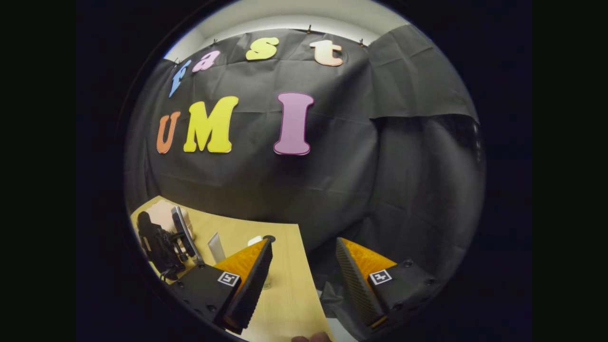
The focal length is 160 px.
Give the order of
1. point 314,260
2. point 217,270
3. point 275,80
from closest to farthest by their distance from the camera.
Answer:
point 217,270
point 275,80
point 314,260

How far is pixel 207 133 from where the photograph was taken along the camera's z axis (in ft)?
2.22

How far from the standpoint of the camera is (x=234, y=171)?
72.8cm

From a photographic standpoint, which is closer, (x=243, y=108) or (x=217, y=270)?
(x=217, y=270)

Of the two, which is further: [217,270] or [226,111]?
[226,111]

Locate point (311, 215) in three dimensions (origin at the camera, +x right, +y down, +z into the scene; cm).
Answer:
(5.7, 18.6, 83.6)

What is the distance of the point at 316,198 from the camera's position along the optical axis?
2.667ft

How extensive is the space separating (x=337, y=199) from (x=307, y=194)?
17.1 centimetres

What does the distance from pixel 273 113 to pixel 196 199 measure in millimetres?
674

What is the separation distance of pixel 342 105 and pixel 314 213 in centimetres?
68.0

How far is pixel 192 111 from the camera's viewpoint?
0.63 m

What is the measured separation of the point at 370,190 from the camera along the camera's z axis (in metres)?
0.85

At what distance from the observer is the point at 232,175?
734 millimetres

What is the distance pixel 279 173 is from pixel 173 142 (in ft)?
2.29

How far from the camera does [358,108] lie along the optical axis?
2.378 ft

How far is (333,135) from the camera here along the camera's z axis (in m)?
0.74

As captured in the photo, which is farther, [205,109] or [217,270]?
[205,109]

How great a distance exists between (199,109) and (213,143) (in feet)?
0.87

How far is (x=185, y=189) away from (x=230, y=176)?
0.32 m

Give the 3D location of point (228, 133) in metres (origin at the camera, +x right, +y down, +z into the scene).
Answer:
(-0.363, -0.300, 0.687)

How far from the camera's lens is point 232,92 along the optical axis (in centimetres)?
62.7

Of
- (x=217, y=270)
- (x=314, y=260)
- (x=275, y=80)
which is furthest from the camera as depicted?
(x=314, y=260)

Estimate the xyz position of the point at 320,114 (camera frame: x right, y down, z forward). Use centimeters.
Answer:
(9.6, -39.7, 69.7)
